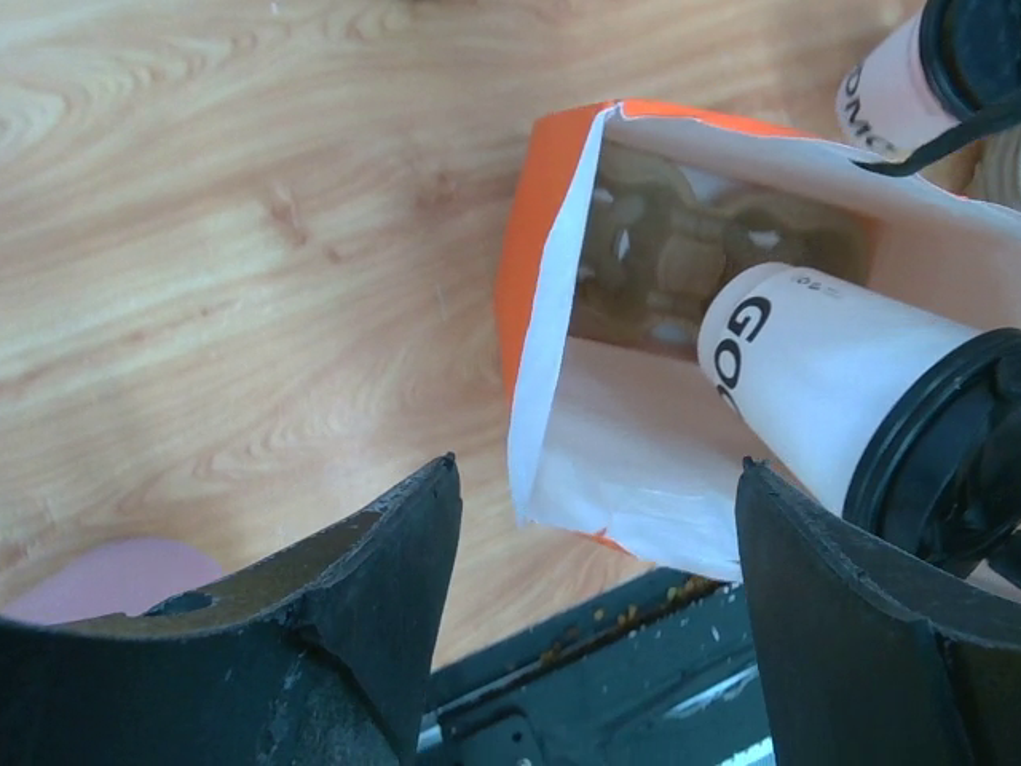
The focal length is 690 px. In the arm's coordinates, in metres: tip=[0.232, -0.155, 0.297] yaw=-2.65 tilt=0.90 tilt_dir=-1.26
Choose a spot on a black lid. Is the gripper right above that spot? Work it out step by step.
Black lid: at (965, 454)
Where the gripper would land: (491, 409)
Offset right in the picture ≈ 0.111 m
Offset up in the picture ≈ 0.000 m
Picture right, in the arm's axes = (cos(yaw), sin(yaw)) = (cos(-2.65), sin(-2.65)) = (-0.882, -0.472)
Picture up, in the arm's axes = (-sin(yaw), cos(yaw)) = (0.472, -0.882)
Move = offset right · picture right + offset up · picture up = 0.111 · (-0.882, -0.472) + 0.000 · (0.472, -0.882) = (-0.098, -0.052) m
Target = tip + move = (0.232, -0.155) + (-0.098, -0.052) = (0.134, -0.207) m
Length of the move = √((-0.098)² + (-0.052)²) = 0.111 m
Lined up (within 0.02 m)? 0.111 ≥ 0.02, so no
